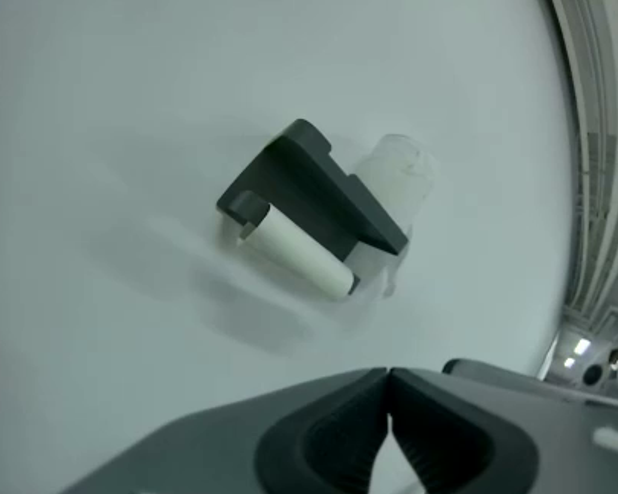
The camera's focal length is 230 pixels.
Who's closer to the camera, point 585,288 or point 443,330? point 443,330
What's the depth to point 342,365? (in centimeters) roughly 35.2 cm
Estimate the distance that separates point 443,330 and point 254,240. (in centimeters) roughly 47.9 cm
